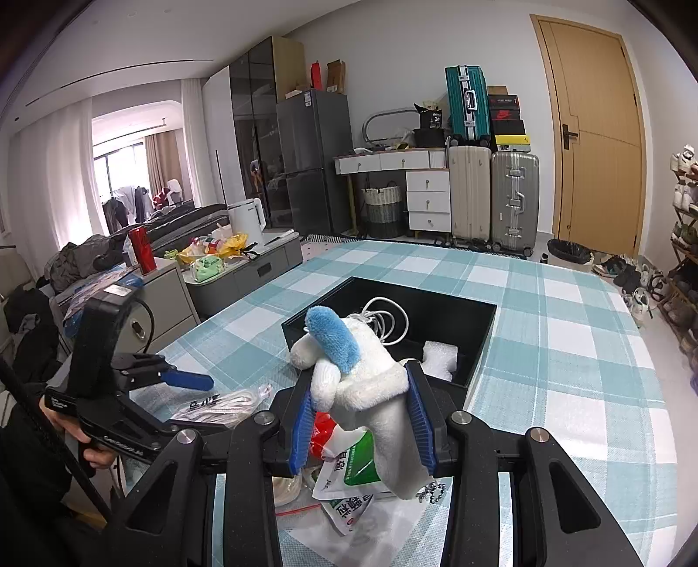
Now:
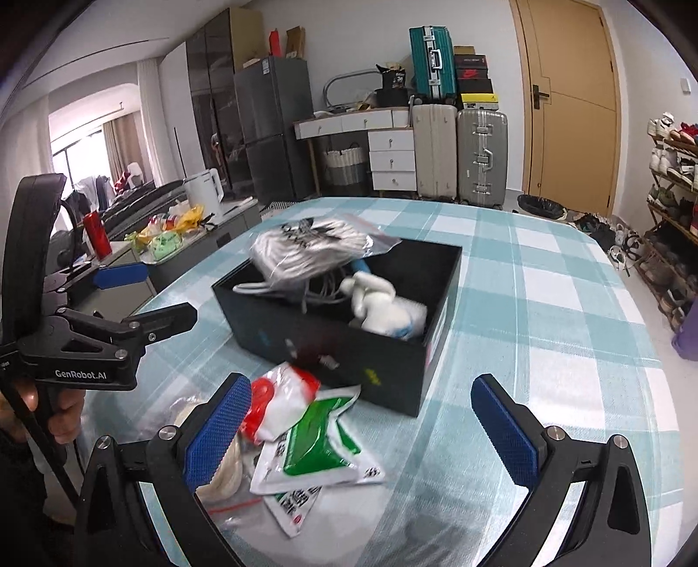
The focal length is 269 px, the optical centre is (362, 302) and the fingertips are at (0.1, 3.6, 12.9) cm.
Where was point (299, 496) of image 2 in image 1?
[355, 501]
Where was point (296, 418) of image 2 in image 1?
[355, 441]
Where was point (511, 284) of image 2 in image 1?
[536, 334]
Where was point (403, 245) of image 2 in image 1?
[447, 302]
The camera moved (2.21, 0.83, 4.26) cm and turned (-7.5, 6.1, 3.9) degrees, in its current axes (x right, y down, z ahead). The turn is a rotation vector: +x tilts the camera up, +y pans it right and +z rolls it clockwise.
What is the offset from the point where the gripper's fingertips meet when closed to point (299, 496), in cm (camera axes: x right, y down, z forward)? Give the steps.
In image 1: (355, 501)
Lens distortion: too large to triangulate
Estimated depth ≈ 11.7 cm
Right of the camera ≈ -3.4 cm
Down from the camera ≈ 10.8 cm
From the fingertips = (right, down, depth) - fingertips = (-3.4, 10.8, 11.7) - (0.1, 3.6, 12.9) = (-3.5, 7.2, -1.2) cm
Between the fingers? no
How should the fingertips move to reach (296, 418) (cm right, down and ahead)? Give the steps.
In image 1: (355, 441)
Lens distortion: too large to triangulate
Estimated depth ≈ 14.9 cm
Right of the camera ≈ -4.0 cm
Down from the camera ≈ 7.1 cm
From the fingertips = (right, down, depth) - fingertips = (-4.0, 7.1, 14.9) - (0.1, 3.6, 12.9) = (-4.1, 3.5, 2.0) cm
Between the fingers? no
